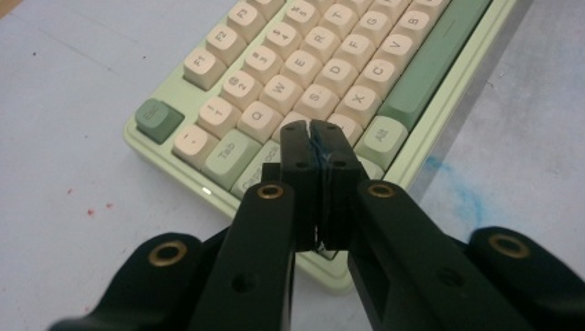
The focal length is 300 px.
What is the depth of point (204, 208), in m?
0.17
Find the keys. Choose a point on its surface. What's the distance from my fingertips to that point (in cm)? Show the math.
Where the fingertips would meet: pixel (306, 152), depth ≈ 10.8 cm
Keys: pixel (304, 97), depth ≈ 14.9 cm
Ahead = object depth − fingertip depth = 14.9 − 10.8 = 4.1 cm
Right of the fingertips ≈ 0.1 cm
Down from the fingertips ≈ -3.0 cm
Total distance = √(ahead² + right² + down²) = √(4.1² + 0.1² + (-3.0)²) = 5.1 cm
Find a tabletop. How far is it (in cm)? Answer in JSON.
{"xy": [455, 186], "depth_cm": 14.9}
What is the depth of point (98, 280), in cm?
15.9
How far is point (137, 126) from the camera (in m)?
0.16
